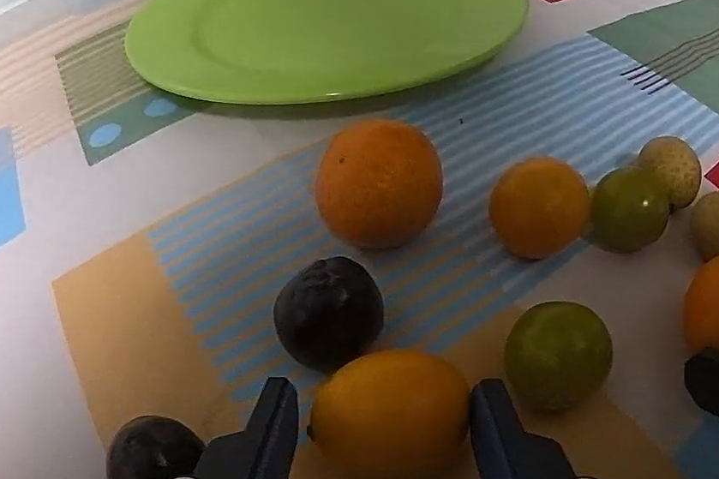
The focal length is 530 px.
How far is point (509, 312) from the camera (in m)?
0.155
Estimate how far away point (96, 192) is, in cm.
19.5
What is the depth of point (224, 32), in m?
0.259
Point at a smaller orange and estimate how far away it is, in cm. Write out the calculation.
Position in the image: (539, 200)
Opposite edges: (515, 164), (564, 246)
Apparent size = sqrt((564 - 515)**2 + (246 - 164)**2) = 96 px
Real size ~ 2.9 cm
Distance = focal length * real size / apparent size = 530 * 2.9 / 96 = 16.0 cm
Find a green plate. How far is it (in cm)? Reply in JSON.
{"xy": [320, 14], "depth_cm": 27.0}
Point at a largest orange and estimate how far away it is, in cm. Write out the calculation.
Position in the image: (377, 189)
Opposite edges: (378, 119), (378, 248)
Apparent size = 248 - 119 = 129 px
Real size ~ 3.9 cm
Distance = focal length * real size / apparent size = 530 * 3.9 / 129 = 16.0 cm
